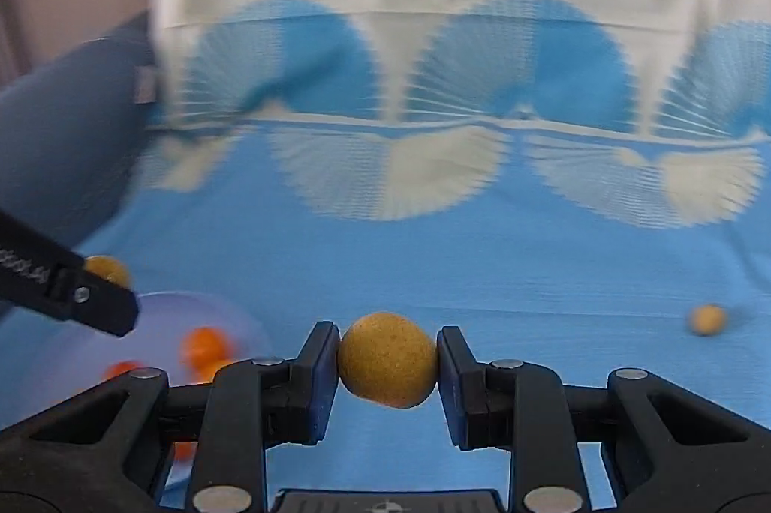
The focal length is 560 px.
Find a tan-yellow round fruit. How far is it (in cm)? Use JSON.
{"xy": [384, 358], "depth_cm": 12.4}
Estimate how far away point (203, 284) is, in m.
0.483
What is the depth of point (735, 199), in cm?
48.6
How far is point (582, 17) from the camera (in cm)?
57.9
